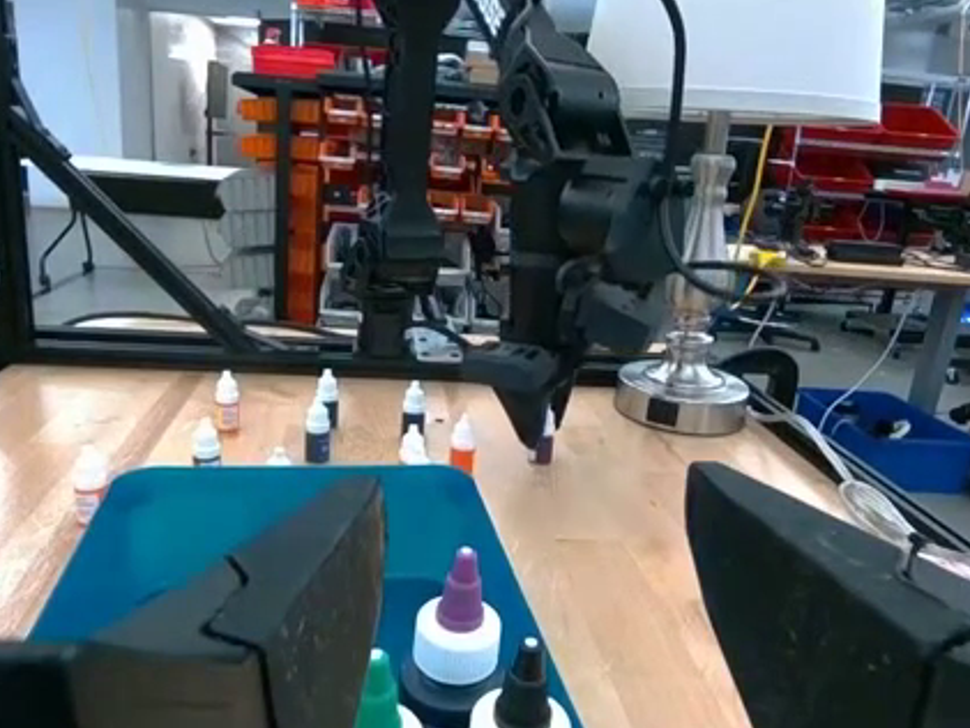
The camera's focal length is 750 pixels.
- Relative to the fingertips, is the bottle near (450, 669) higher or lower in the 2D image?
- lower
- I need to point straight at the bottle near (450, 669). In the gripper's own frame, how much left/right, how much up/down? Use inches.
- 0.6 inches to the left, then 4.5 inches down
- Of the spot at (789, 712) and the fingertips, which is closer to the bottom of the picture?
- the spot at (789, 712)
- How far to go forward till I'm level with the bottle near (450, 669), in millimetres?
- 85 millimetres
